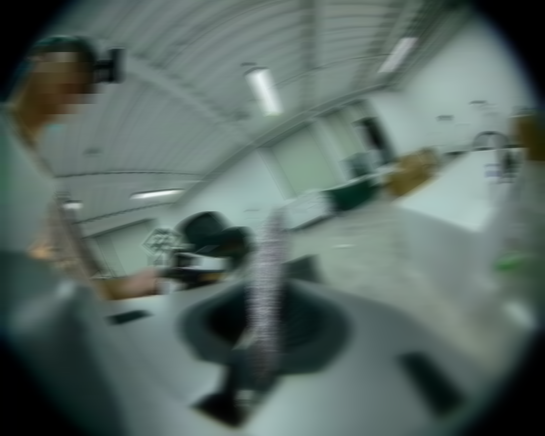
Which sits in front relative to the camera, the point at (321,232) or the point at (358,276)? the point at (358,276)
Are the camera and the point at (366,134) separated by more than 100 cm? yes
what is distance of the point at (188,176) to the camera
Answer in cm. approximately 316 cm
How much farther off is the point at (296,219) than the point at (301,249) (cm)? approximately 78 cm
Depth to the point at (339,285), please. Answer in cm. approximately 109 cm
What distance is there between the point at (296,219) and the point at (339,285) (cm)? approximately 204 cm
